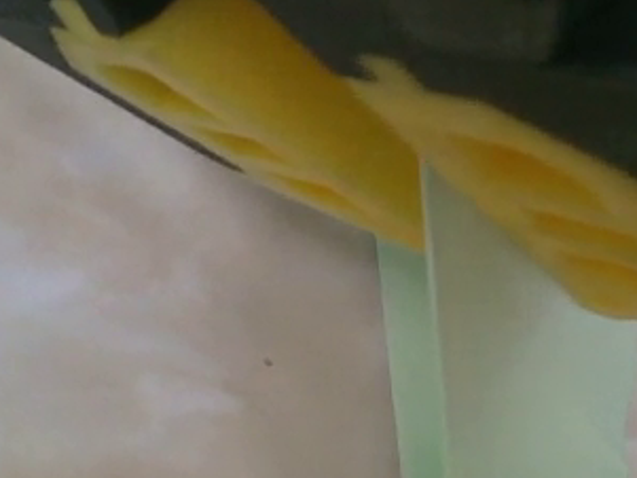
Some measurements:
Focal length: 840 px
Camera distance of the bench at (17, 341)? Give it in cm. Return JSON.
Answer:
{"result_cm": 12.9}
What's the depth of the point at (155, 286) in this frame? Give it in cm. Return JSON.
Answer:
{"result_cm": 13.7}
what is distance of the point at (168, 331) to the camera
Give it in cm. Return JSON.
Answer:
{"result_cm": 13.4}
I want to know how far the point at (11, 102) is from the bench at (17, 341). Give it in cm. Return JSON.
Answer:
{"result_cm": 4.4}
